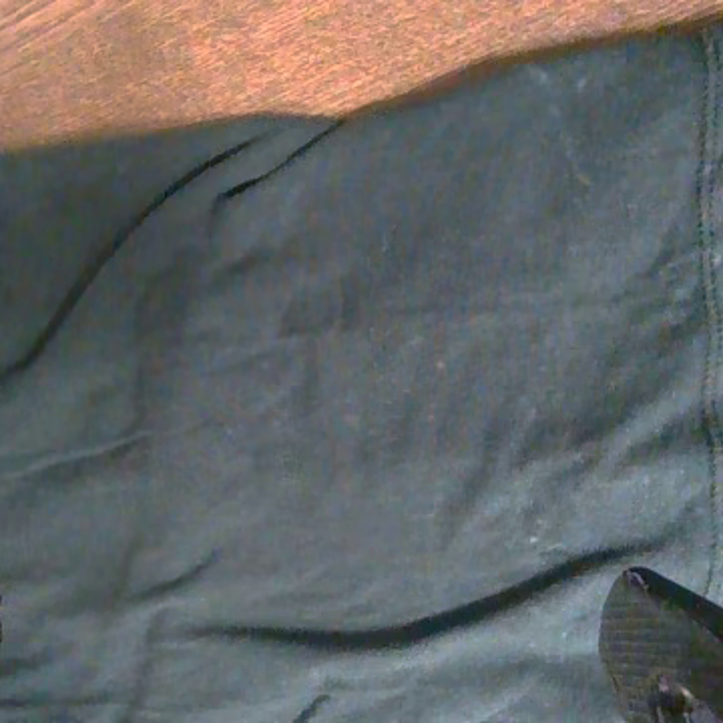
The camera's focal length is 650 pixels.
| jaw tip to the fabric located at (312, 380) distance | 148 millimeters. |
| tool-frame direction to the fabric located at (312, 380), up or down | Down. |
